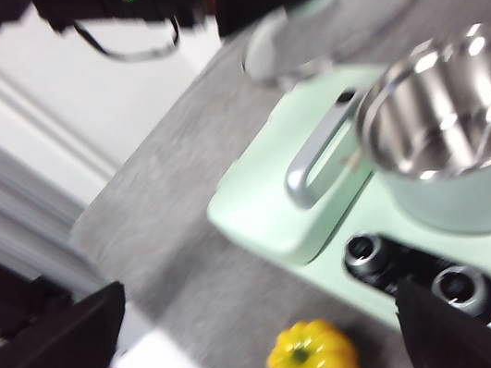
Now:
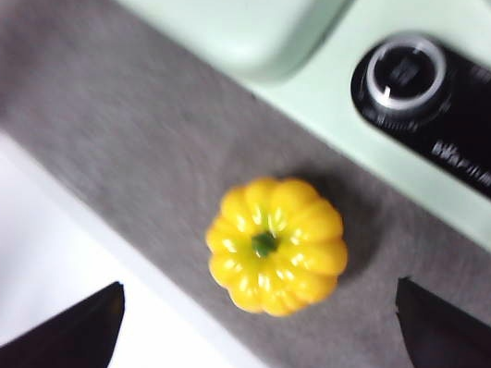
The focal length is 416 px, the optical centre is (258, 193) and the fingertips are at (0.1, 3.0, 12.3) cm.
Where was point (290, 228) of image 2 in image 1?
[315, 344]
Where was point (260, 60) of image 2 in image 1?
[293, 248]
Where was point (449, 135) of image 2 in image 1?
[395, 279]
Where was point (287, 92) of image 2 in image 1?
[310, 268]
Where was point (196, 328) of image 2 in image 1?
out of view
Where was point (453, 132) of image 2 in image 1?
[396, 278]
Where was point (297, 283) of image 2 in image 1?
out of view
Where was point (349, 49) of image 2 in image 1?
[342, 243]
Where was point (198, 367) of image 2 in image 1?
out of view
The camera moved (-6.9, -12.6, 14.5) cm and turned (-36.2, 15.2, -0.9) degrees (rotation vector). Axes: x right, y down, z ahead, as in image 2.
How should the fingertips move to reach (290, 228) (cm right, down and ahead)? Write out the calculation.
Match in image 1: (315, 344)
Lens distortion: small
Corrected for the turn = (315, 344) rotated by (36.2, -15.2, 0.9) degrees = (200, 70)
Parallax in y = 70 - 228 = -158 px
Pixels from centre = 70 - 193 = -123 px
Depth = (focal length * move down - pixels from centre * move ahead) / parallax = (416 * (-12.6) - (-123) * 14.5) / (-158) = (-5241.6 - (-1783.5)) / (-158) = -3458.1 / (-158) = 21.9 cm
Right of the camera = (x - centre x) * depth / focal length = (290 - 258) * 21.9 / 416 = 1.7 cm
Down from the camera = (y - centre y) * depth / focal length = (228 - 193) * 21.9 / 416 = 1.8 cm
From the fingertips = (right, down, depth) - fingertips = (1.7, 1.8, 21.9) - (0.1, 3.0, 12.3) = (1.6, -1.2, 9.6) cm
Is that point where the fingertips would close? no
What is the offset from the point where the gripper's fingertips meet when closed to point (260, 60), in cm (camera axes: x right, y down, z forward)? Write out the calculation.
Match in image 1: (293, 248)
Lens distortion: small
Corrected for the turn = (293, 248) rotated by (36.2, -15.2, 0.9) degrees = (176, -38)
Parallax in y = -38 - 60 = -98 px
Pixels from centre = -38 - 193 = -231 px
Depth = (focal length * move down - pixels from centre * move ahead) / parallax = (416 * (-12.6) - (-231) * 14.5) / (-98) = (-5241.6 - (-3349.5)) / (-98) = -1892.1 / (-98) = 19.3 cm
Right of the camera = (x - centre x) * depth / focal length = (260 - 258) * 19.3 / 416 = 0.1 cm
Down from the camera = (y - centre y) * depth / focal length = (60 - 193) * 19.3 / 416 = -6.2 cm
From the fingertips = (right, down, depth) - fingertips = (0.1, -6.2, 19.3) - (0.1, 3.0, 12.3) = (0.0, -9.2, 7.0) cm
Is that point where the fingertips would close? no
